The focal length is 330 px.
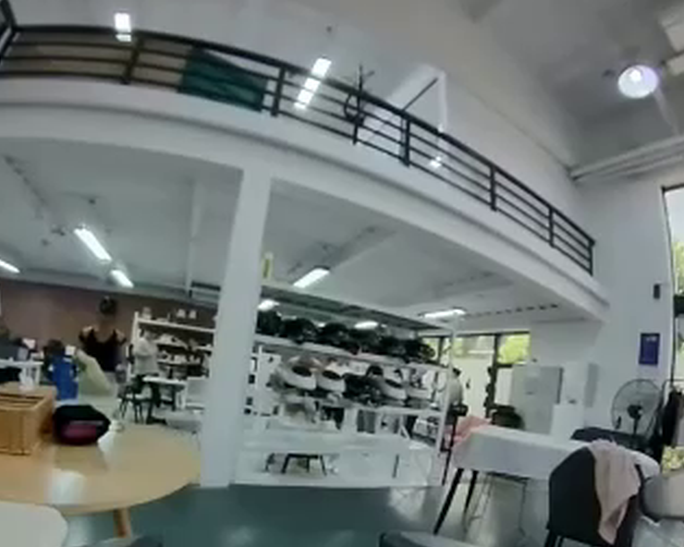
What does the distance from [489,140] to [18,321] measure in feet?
22.91

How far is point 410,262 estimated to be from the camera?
418.6cm

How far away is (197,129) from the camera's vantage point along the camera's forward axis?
2335 mm

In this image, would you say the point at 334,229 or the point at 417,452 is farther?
the point at 334,229

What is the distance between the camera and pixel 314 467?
296.7cm

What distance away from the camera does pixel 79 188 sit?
2.81 meters

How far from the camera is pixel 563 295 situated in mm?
4134

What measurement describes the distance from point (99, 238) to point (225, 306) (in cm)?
279.4

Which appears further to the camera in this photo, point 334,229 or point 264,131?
point 334,229

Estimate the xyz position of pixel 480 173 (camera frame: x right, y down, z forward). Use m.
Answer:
(1.583, -1.189, 3.883)

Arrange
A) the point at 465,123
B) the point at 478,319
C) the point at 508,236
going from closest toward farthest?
the point at 508,236 → the point at 465,123 → the point at 478,319

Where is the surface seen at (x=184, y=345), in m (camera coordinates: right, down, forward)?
(-2.350, 0.993, 4.450)

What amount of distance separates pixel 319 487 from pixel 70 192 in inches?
152.54

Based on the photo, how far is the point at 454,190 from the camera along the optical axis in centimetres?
336.2

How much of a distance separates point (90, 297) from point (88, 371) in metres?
2.69

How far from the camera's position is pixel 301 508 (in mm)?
1817

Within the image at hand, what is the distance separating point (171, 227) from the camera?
3.73 m

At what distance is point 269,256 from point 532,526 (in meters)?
3.01

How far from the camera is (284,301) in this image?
9.232ft

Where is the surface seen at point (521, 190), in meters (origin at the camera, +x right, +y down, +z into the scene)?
(2.332, -1.157, 4.321)

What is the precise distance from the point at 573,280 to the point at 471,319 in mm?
1745

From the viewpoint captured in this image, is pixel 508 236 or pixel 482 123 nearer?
pixel 508 236

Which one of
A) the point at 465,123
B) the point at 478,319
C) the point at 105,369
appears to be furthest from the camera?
the point at 478,319
